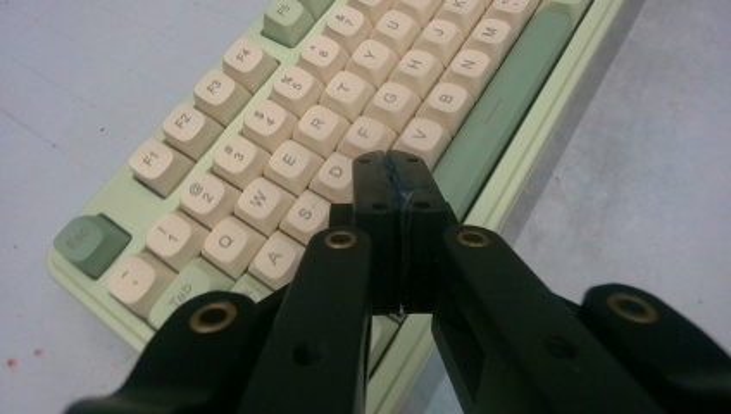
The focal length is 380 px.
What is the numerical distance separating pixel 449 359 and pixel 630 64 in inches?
6.71

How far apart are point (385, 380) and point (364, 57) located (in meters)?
0.12

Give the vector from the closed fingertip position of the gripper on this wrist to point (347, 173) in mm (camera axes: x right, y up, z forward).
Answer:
(-11, 8, 29)

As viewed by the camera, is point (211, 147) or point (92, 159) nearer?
point (211, 147)

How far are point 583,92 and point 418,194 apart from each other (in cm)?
12.7

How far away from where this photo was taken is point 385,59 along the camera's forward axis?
15.5cm

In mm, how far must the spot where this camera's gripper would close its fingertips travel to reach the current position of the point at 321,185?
36

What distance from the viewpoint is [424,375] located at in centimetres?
13.4

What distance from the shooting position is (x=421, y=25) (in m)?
0.16

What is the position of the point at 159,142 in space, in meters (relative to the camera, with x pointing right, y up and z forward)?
(-0.081, 0.026, 0.146)

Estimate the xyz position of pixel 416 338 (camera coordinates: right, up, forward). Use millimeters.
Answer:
(16, -42, 120)

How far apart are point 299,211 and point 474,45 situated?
0.10 metres

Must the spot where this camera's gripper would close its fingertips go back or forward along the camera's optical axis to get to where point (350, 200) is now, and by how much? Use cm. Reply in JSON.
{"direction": "forward", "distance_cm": 2.6}

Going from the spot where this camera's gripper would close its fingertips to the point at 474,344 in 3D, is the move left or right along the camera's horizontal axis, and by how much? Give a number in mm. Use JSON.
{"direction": "right", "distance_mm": 17}

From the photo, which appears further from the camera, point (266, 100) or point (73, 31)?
point (73, 31)

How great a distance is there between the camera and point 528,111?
14.9 cm

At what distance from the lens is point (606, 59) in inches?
6.84

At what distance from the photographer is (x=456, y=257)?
0.237 feet

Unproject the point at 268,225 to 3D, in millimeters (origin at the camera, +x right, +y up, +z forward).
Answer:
(-35, -6, 135)

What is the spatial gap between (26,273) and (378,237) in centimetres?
19.0

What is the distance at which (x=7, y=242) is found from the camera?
0.18 m

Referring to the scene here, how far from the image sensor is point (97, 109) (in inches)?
8.39

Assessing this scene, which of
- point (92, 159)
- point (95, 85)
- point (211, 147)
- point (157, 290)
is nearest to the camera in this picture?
point (157, 290)

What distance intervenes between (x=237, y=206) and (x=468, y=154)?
8.6 centimetres

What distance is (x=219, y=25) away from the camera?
0.23 m

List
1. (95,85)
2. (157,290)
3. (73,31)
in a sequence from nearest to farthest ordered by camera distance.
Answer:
(157,290)
(95,85)
(73,31)
